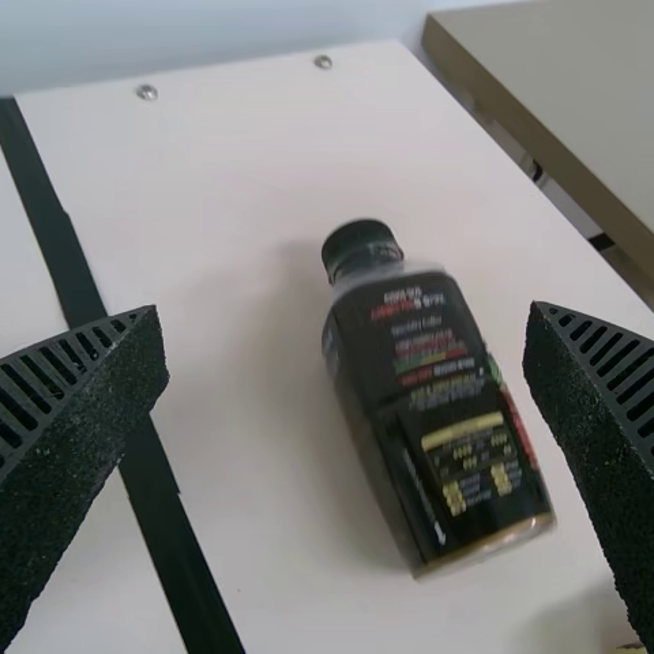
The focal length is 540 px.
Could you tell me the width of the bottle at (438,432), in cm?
approx. 6.7 centimeters

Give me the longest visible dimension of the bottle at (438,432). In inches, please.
approx. 6.2 inches

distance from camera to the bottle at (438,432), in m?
approx. 0.201 meters

